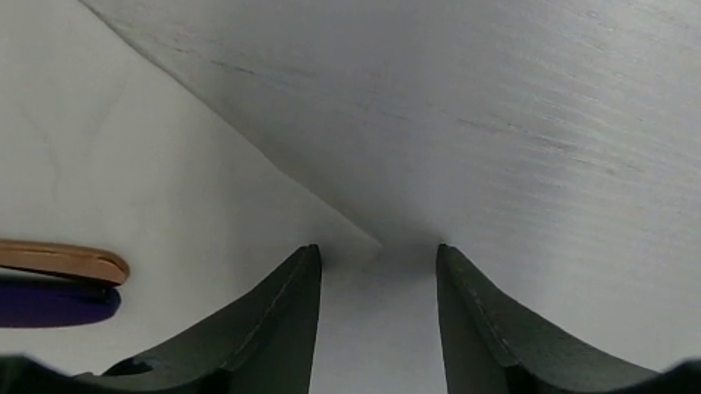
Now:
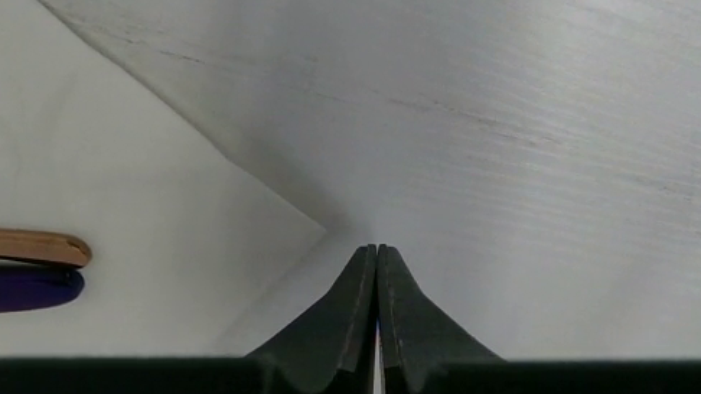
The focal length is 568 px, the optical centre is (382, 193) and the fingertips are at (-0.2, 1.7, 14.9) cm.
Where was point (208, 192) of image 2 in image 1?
[258, 207]
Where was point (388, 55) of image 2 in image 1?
[460, 71]
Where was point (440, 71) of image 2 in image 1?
[516, 90]
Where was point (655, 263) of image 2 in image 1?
out of view
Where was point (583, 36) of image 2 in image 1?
[676, 57]
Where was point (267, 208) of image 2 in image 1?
[321, 223]
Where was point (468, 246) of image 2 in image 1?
[535, 275]
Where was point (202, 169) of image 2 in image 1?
[254, 183]
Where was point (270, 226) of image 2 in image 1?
[323, 242]
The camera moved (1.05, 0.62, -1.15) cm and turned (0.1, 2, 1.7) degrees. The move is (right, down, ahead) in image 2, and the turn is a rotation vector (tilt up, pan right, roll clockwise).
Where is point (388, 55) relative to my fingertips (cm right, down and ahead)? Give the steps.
Same point in image 1: (460, 71)
Lens distortion: small
Corrected for the turn = (460, 71) rotated by (-0.1, -2, -1.7) degrees = (436, 71)
Shift in x = 436 - 388 = 48 px
Pixels from centre = 436 - 382 = 54 px
Depth = (focal length * move right - pixels from centre * move ahead) / shift = (568 * 1.05 - 54 * (-1.15)) / 48 = (596.4 - (-62.1)) / 48 = 658.5 / 48 = 13.7 cm
Right of the camera = (x - centre x) * depth / focal length = (388 - 382) * 13.7 / 568 = 0.1 cm
Down from the camera = (y - centre y) * depth / focal length = (55 - 193) * 13.7 / 568 = -3.3 cm
From the fingertips = (right, down, depth) - fingertips = (0.1, -3.3, 13.7) - (-0.2, 1.7, 14.9) = (0.3, -5.0, -1.2) cm
Between the fingers? no
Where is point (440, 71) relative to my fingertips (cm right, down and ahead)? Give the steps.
Same point in image 1: (516, 90)
Lens distortion: small
Corrected for the turn = (516, 90) rotated by (-0.1, -2, -1.7) degrees = (492, 88)
Shift in x = 492 - 440 = 52 px
Pixels from centre = 492 - 382 = 110 px
Depth = (focal length * move right - pixels from centre * move ahead) / shift = (568 * 1.05 - 110 * (-1.15)) / 52 = (596.4 - (-126.5)) / 52 = 722.9 / 52 = 13.9 cm
Right of the camera = (x - centre x) * depth / focal length = (440 - 382) * 13.9 / 568 = 1.4 cm
Down from the camera = (y - centre y) * depth / focal length = (71 - 193) * 13.9 / 568 = -3.0 cm
From the fingertips = (right, down, depth) - fingertips = (1.4, -3.0, 13.9) - (-0.2, 1.7, 14.9) = (1.6, -4.7, -1.0) cm
Between the fingers? no
